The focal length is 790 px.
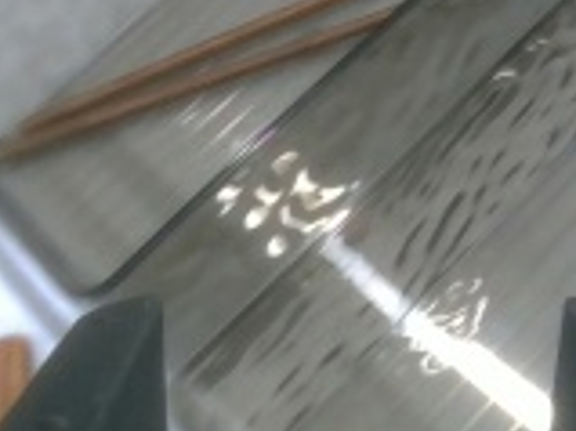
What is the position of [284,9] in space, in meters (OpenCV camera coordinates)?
(-0.001, -0.081, 0.325)

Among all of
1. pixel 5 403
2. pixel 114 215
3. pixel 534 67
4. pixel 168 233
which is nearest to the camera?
pixel 168 233

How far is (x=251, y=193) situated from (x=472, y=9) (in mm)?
79

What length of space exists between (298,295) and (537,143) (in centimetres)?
10.9

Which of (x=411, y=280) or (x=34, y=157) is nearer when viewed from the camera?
(x=411, y=280)

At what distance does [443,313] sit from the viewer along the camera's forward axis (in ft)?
0.82

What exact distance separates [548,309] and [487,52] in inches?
3.17

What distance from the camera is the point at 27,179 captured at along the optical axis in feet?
1.05

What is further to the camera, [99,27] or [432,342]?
[99,27]

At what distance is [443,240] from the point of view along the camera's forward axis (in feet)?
0.80

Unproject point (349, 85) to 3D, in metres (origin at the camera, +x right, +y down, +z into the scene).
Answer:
(0.016, -0.034, 0.212)

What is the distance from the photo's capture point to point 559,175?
0.27 meters

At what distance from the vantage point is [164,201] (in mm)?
298

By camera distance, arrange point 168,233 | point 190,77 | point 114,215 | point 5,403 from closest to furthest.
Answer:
point 168,233, point 5,403, point 114,215, point 190,77

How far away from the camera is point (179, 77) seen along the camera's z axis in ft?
1.07

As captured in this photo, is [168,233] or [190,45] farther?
[190,45]

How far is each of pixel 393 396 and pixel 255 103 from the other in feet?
0.43

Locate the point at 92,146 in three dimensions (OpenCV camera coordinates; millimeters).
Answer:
(-78, -27, 320)

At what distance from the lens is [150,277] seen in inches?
7.90

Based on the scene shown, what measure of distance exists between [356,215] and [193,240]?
42 millimetres

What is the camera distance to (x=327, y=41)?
0.31 m

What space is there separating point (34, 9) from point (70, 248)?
9.5 centimetres

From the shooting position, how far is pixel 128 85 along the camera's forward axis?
1.067 feet
